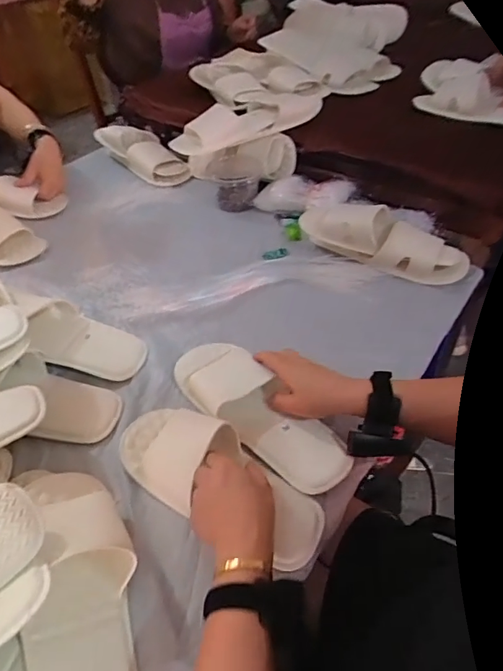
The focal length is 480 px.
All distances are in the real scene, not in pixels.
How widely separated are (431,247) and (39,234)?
0.741m

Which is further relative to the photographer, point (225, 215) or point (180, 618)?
point (225, 215)

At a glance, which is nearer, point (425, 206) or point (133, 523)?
point (133, 523)

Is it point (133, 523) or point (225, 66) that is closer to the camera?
point (133, 523)

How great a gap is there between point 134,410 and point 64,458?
0.105m

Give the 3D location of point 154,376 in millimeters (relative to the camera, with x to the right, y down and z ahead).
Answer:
(-143, 61, 710)

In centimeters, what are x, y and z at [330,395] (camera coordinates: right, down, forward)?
(9.4, 7.2, 57.5)

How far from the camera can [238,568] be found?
0.409 metres

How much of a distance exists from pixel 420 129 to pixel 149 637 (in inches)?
39.57

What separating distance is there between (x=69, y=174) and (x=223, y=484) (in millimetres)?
864

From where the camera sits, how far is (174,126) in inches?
47.02

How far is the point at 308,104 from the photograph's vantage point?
1075 millimetres

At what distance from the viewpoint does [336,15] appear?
1.403 meters

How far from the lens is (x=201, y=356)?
691 millimetres

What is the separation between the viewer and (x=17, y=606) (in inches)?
15.90

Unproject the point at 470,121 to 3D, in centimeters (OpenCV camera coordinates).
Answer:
(44.7, -43.6, 98.4)

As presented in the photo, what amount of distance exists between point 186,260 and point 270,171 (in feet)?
0.992

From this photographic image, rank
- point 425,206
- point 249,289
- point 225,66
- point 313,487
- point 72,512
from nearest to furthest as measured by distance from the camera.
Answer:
point 72,512
point 313,487
point 249,289
point 425,206
point 225,66

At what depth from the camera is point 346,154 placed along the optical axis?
0.959 m

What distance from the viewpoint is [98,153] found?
117.8 cm

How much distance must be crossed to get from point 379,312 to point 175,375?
336mm

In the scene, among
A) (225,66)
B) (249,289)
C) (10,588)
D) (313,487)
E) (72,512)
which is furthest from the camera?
(225,66)

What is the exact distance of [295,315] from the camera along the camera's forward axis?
0.780 m
